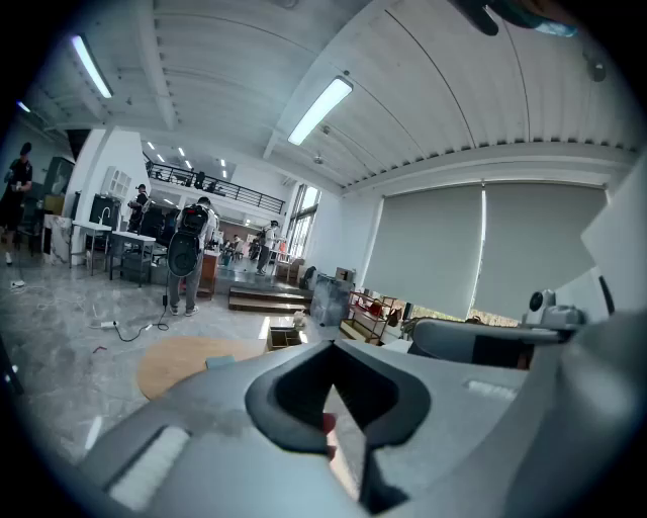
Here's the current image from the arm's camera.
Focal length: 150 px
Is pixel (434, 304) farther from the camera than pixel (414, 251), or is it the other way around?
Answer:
pixel (414, 251)
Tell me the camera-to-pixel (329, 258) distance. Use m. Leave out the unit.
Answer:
3.38
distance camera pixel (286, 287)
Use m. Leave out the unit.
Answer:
3.13
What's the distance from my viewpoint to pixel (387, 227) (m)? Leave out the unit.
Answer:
2.47
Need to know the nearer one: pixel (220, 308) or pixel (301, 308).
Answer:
pixel (220, 308)
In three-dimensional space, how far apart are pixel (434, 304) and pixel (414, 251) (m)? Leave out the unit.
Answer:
0.78
